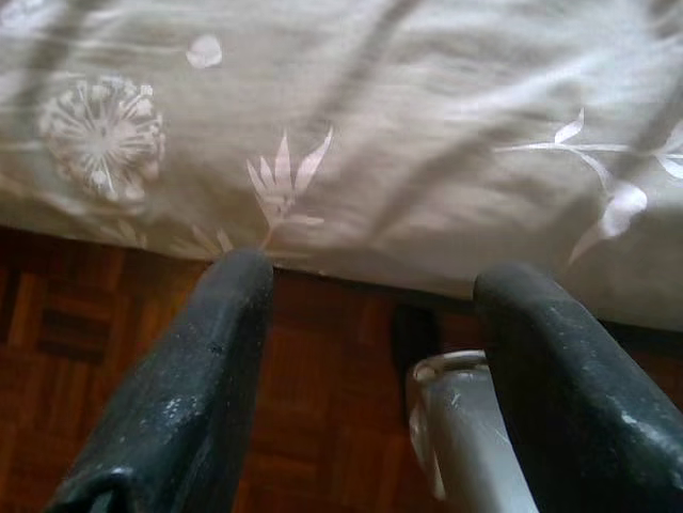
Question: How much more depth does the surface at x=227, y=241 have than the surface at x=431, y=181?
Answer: 42 mm.

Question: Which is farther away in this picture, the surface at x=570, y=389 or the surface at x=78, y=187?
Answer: The surface at x=78, y=187.

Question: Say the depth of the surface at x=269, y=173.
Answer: 268 mm.

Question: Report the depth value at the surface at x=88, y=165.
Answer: 288 mm.

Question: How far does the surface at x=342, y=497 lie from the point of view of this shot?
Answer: 693 mm.

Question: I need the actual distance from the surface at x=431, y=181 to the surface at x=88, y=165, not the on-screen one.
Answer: 227 mm.

